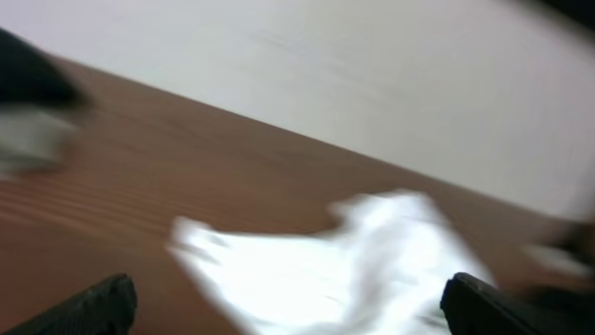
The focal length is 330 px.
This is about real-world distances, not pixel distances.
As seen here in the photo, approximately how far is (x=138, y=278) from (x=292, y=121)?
440 mm

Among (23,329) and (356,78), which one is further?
(356,78)

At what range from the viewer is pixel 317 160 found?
1.964ft

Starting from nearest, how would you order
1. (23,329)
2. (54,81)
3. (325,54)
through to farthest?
(23,329) → (54,81) → (325,54)

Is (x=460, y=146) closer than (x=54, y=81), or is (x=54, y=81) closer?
(x=54, y=81)

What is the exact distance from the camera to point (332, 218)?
465 millimetres

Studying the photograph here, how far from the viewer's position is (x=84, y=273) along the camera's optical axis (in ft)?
0.809

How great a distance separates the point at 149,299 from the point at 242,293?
0.261 ft

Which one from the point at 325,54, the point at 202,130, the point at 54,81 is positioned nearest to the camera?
the point at 54,81

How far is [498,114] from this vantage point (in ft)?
2.397

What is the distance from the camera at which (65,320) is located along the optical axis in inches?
2.56

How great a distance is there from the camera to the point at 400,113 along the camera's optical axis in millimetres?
682

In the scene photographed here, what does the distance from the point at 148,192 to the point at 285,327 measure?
0.649 ft

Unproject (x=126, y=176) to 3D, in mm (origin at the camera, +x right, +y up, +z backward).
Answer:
(-185, -9, -351)

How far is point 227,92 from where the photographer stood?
23.30 inches

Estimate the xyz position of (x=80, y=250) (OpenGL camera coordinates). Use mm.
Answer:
(-176, -67, -260)

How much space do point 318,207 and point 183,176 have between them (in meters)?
0.191

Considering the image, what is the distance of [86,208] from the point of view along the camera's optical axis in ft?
0.971

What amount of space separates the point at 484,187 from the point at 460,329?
875 millimetres

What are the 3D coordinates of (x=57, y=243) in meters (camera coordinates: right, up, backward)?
(-0.192, -0.060, -0.256)

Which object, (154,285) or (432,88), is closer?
(154,285)

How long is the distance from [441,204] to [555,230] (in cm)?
46.7

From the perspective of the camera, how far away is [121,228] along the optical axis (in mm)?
294
